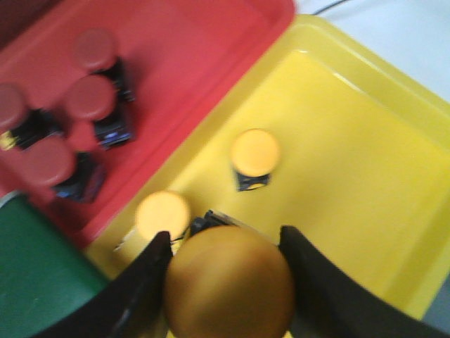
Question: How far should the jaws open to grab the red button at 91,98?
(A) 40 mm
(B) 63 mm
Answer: A

